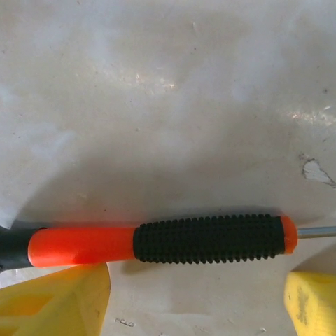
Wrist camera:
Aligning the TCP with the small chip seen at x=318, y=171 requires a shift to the right.
